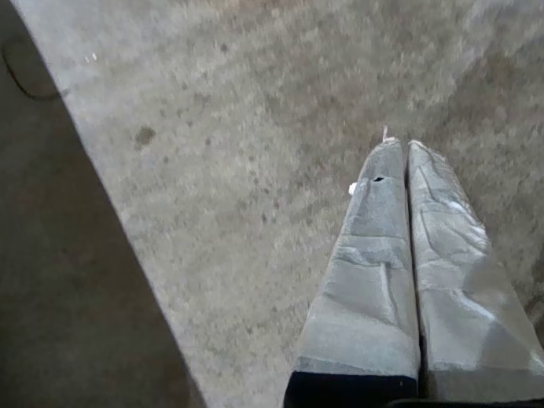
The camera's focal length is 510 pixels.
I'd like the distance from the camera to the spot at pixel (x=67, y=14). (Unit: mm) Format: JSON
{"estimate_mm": 640}

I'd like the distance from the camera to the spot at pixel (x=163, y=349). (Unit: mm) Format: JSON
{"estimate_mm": 617}

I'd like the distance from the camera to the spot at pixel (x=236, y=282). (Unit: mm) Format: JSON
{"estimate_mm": 603}

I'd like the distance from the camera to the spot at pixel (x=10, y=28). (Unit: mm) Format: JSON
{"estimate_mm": 652}

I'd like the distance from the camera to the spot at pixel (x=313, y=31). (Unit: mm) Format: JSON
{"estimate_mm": 588}

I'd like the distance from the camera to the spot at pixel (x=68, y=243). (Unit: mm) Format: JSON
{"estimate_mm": 637}

